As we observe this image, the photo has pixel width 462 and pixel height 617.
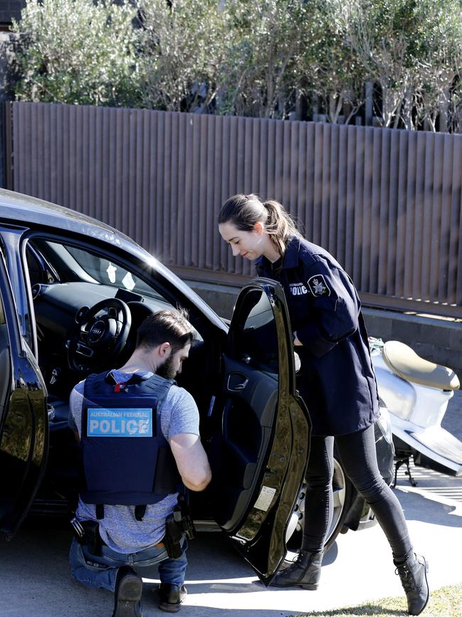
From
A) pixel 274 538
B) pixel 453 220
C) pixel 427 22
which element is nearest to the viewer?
pixel 274 538

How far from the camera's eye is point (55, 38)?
40.1ft

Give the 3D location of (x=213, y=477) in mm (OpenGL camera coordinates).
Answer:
(-76, -723, -3899)

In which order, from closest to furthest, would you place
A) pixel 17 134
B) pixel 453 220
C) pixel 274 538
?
pixel 274 538 < pixel 453 220 < pixel 17 134

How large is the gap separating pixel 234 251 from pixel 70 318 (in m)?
1.32

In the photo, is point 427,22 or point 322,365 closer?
point 322,365

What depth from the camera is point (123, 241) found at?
162 inches

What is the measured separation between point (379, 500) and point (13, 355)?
163 cm

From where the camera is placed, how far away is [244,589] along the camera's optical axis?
415 centimetres

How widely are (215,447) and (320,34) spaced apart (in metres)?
8.05

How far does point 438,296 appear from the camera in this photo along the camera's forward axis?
26.4 ft

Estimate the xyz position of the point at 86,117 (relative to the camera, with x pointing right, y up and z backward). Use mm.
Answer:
(-1731, 2281, -10920)

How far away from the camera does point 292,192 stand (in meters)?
9.14

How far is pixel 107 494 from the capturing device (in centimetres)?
364

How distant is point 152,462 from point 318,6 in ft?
27.5

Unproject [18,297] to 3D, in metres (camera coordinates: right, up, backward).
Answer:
(-0.87, 0.05, -3.72)

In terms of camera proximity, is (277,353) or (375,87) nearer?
(277,353)

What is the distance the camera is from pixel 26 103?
11521 millimetres

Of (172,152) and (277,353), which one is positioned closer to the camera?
(277,353)

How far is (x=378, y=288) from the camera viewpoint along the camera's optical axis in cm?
848

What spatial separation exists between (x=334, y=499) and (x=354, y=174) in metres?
4.87

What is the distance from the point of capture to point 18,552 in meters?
4.38

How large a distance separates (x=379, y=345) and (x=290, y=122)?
3609 mm
